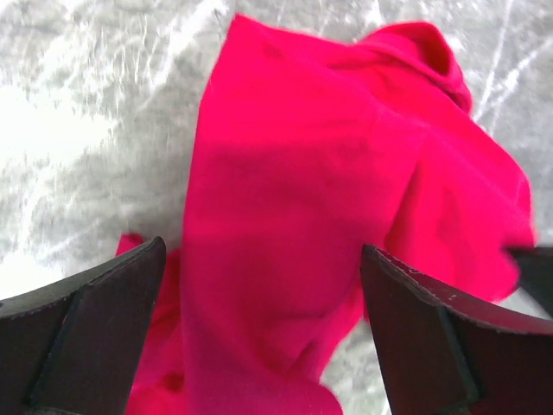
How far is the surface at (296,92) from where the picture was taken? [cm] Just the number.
15.0
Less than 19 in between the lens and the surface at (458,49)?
Yep.
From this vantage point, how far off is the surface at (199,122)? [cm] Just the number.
15.1
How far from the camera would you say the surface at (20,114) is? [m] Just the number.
0.160
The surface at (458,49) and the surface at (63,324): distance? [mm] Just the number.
309
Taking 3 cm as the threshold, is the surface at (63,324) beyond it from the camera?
Yep.
